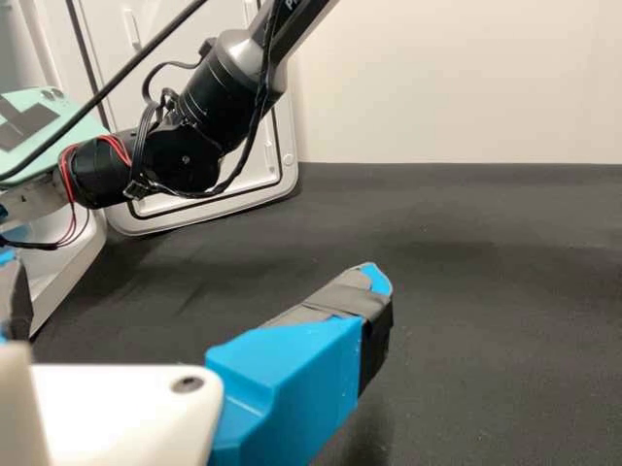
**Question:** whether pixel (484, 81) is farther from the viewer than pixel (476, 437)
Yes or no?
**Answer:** yes

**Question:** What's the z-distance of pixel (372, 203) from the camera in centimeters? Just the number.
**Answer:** 59.3

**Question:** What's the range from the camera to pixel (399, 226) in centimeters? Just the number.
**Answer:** 52.4

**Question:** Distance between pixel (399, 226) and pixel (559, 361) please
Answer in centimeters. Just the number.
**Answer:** 24.2

